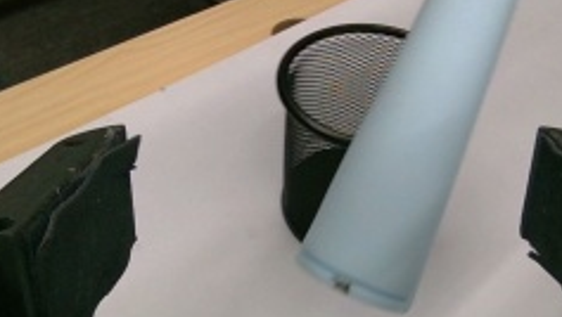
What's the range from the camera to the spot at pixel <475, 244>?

Around 292 mm.

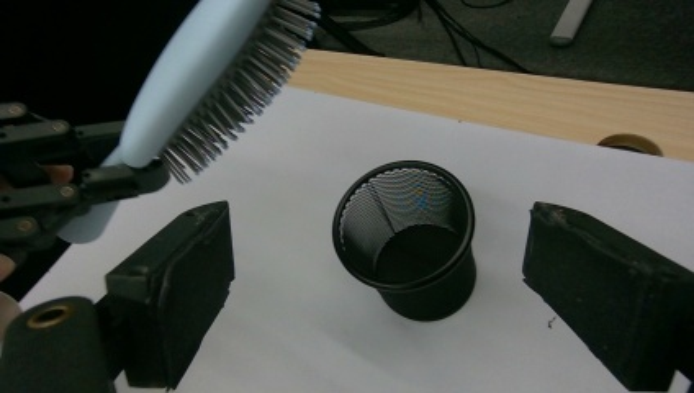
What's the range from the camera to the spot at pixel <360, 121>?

Around 418 mm.

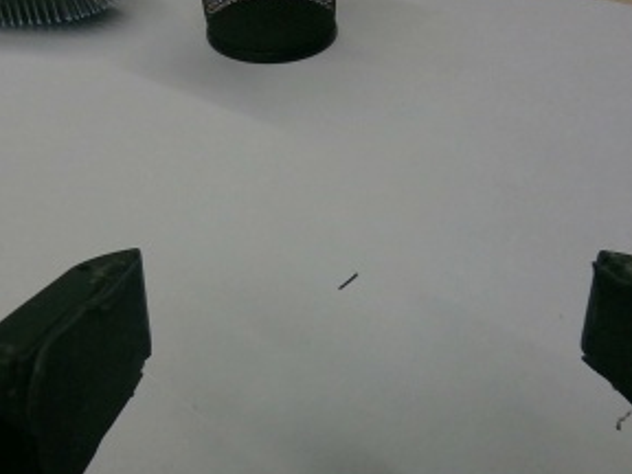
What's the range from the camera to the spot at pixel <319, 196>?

Around 205 mm.

